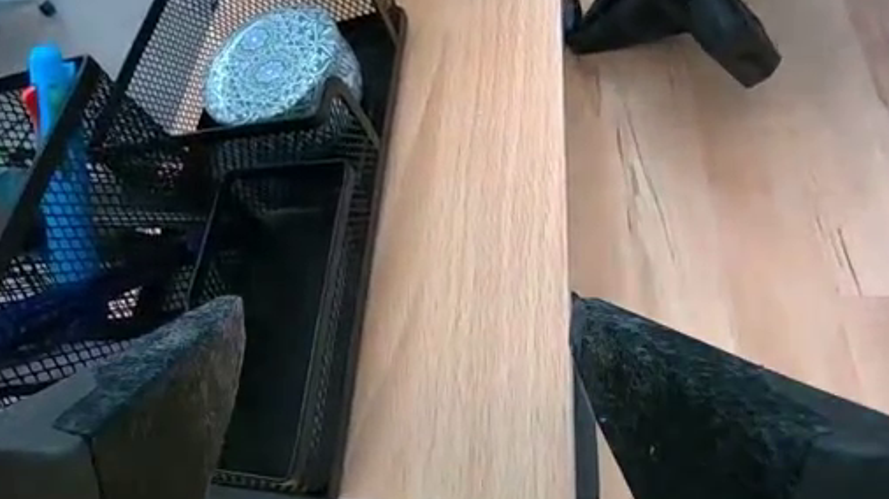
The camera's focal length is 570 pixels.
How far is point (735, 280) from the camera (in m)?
0.29
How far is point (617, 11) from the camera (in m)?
0.37
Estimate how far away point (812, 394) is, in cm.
6.8
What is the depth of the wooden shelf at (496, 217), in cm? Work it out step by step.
Actual size: about 6.7 cm
Edge pixels: (380, 217), (566, 217)
Size in pixels = 566 - 380 = 186 px
Depth = focal length * actual size / size in pixels = 570 * 6.7 / 186 = 20.5 cm
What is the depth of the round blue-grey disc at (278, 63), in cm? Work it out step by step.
Actual size: about 6.2 cm
Edge pixels: (207, 73), (353, 54)
Size in pixels = sqrt((353 - 207)^2 + (73 - 54)^2) = 147 px
Depth = focal length * actual size / size in pixels = 570 * 6.2 / 147 = 24.0 cm
